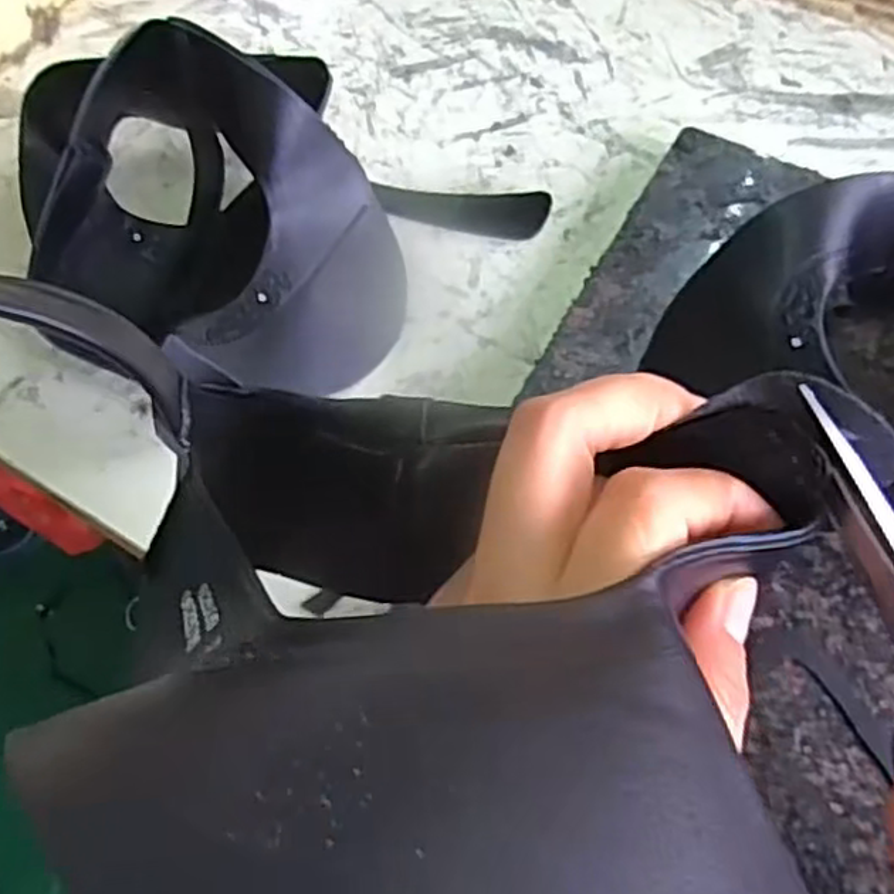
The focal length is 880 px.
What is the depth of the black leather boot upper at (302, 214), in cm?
45.5
